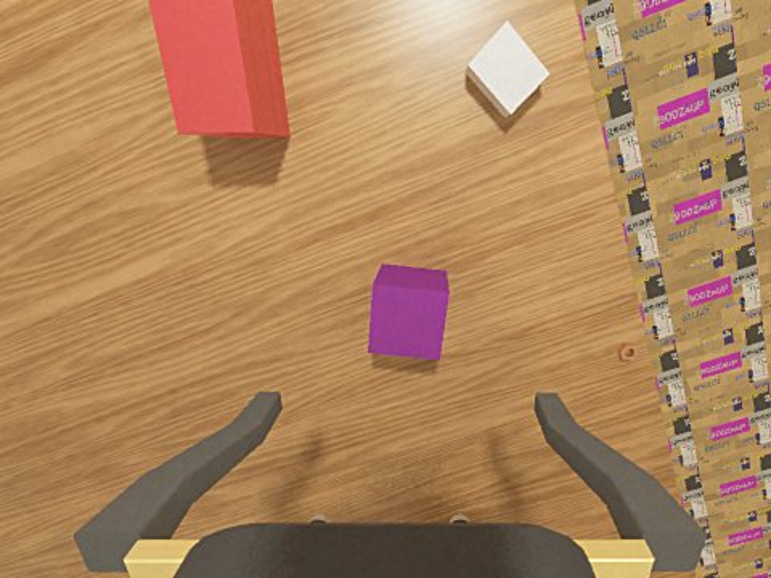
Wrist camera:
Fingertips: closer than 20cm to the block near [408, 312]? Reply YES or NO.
YES
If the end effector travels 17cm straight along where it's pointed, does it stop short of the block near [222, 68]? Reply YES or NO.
NO
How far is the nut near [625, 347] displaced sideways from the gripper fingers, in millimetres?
right: 171mm
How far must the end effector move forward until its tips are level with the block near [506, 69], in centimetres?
13.5cm
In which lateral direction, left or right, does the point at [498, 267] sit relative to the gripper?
right
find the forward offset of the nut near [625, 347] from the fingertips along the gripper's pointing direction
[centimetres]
14.6cm
